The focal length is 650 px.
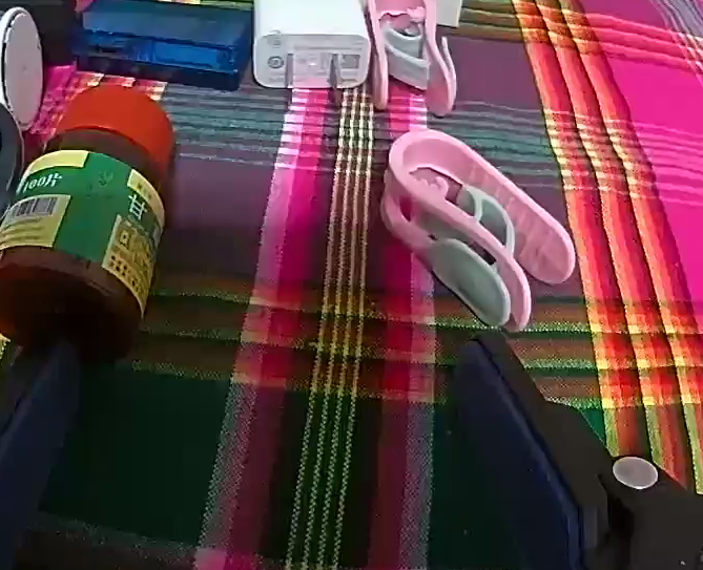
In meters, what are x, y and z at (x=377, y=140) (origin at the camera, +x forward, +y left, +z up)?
(0.168, -0.007, 0.038)

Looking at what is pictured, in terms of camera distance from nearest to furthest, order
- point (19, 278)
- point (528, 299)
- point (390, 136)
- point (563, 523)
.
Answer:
1. point (563, 523)
2. point (19, 278)
3. point (528, 299)
4. point (390, 136)

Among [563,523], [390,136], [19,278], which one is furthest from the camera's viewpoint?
[390,136]

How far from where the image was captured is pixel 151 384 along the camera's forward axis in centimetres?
12.1

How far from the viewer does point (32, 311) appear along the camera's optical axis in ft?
0.345

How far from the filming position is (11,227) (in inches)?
4.03

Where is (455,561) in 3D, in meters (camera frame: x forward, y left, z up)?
(0.107, -0.019, -0.050)

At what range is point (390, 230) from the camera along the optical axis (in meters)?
0.149

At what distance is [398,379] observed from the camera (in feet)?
0.420

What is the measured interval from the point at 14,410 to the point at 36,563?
34mm

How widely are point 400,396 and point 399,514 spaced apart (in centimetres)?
2.4

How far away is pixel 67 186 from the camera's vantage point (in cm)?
10.7

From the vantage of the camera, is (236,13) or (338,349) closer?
(338,349)

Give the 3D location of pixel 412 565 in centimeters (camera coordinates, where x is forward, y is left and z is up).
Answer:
(10.6, -1.2, -5.0)

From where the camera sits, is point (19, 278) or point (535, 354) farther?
point (535, 354)

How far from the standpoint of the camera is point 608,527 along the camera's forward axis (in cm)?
7.5

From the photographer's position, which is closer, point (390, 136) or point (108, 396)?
point (108, 396)

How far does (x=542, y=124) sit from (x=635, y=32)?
8.1 centimetres

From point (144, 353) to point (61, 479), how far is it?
0.031 m

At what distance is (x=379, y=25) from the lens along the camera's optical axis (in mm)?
172

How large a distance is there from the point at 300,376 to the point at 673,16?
0.221 m

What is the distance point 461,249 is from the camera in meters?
0.132
